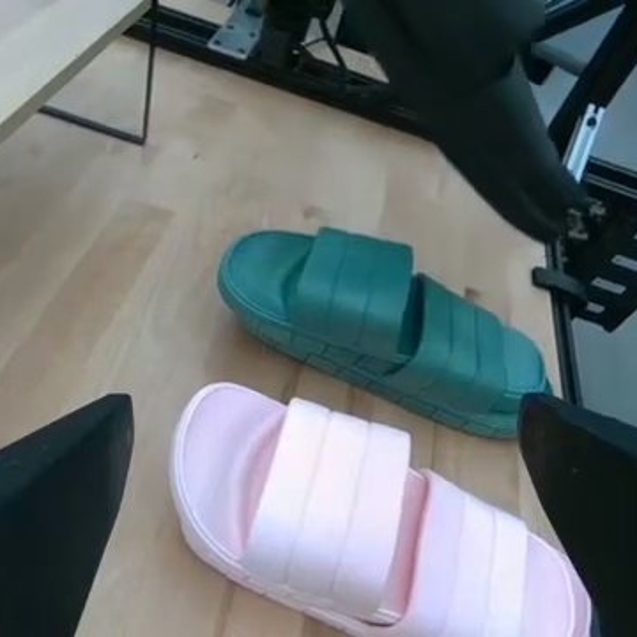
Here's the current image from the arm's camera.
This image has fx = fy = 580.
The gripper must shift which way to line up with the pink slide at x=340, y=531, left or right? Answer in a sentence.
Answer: Relative to my fingers, the pink slide at x=340, y=531 is on my right.
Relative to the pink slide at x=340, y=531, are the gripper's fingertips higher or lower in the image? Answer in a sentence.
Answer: In the image, the gripper's fingertips appear higher than the pink slide at x=340, y=531.
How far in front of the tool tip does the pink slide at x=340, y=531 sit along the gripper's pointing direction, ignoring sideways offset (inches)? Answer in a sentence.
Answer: Along the gripper's pointing direction, the pink slide at x=340, y=531 lies ahead of the fingertips by 5.2 inches.
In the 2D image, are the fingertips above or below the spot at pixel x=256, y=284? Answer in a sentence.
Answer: The fingertips appear below the spot at pixel x=256, y=284 in the 2D image.
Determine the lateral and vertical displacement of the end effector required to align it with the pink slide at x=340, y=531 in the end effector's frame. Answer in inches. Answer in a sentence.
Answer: The sideways and vertical offset from the gripper's axis to the pink slide at x=340, y=531 is 0.7 inches to the right and 5.3 inches down.
